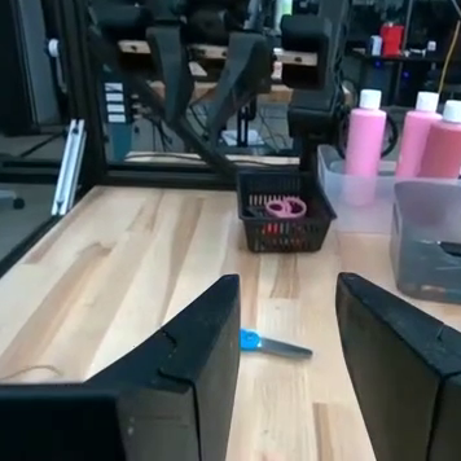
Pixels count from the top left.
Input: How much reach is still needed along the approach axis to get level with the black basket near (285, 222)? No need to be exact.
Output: 14 inches
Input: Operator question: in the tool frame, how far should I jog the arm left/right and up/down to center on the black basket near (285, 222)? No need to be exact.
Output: 1 inch to the right; 4 inches down
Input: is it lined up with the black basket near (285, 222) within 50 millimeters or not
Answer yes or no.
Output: no
